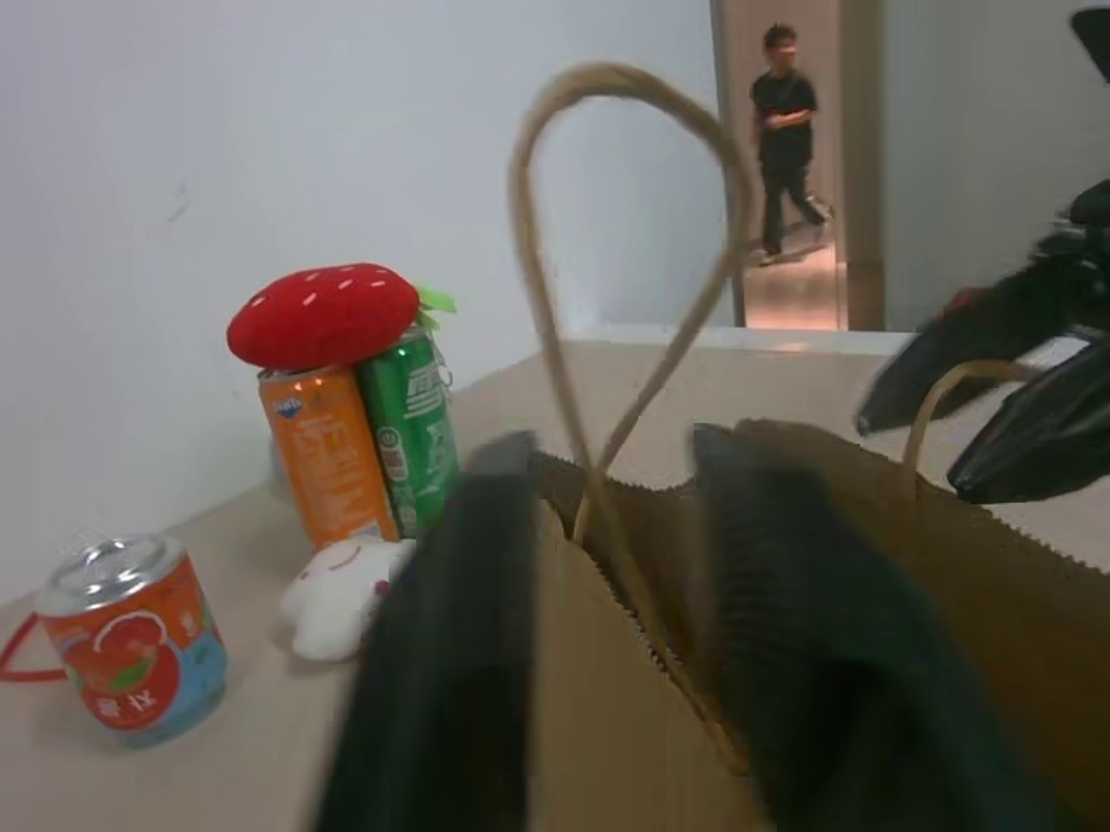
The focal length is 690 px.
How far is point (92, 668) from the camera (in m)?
0.315
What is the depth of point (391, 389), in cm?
43.5
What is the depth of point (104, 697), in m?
0.319
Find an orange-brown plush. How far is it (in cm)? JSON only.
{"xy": [337, 312], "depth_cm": 39.4}
